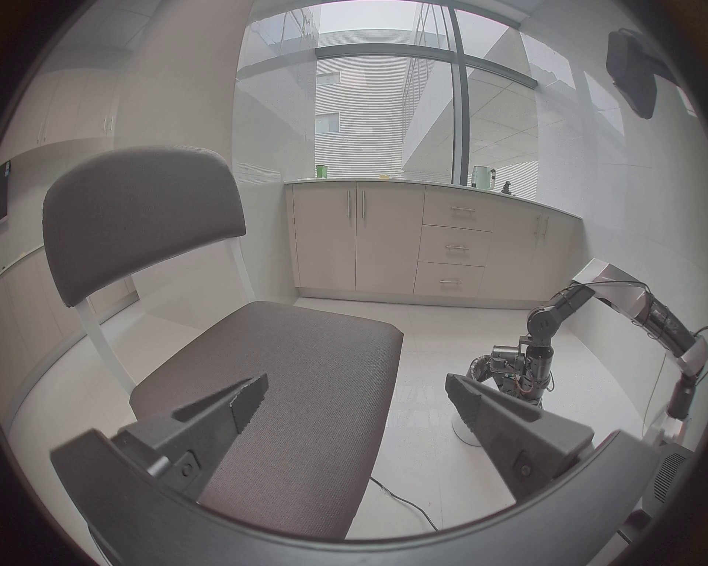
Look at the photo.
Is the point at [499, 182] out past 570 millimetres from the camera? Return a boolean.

True

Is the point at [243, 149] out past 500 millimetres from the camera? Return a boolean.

True

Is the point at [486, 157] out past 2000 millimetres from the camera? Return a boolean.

False

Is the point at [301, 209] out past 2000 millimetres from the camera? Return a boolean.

False

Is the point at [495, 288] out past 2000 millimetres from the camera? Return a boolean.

False

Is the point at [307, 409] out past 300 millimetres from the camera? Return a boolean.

False

